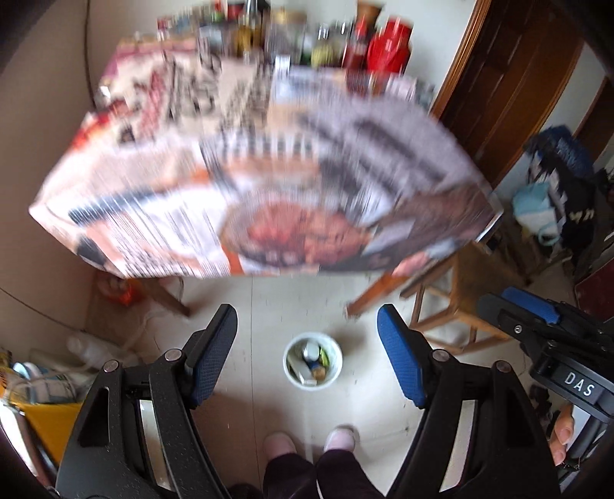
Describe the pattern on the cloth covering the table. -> Colorful printed food pictures and lettering
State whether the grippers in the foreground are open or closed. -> The grippers are open.
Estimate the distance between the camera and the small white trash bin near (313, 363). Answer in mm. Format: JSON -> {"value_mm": 729}
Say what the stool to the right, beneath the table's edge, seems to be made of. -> The stool seems to be made of wood.
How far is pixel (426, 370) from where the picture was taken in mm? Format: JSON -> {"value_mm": 63}
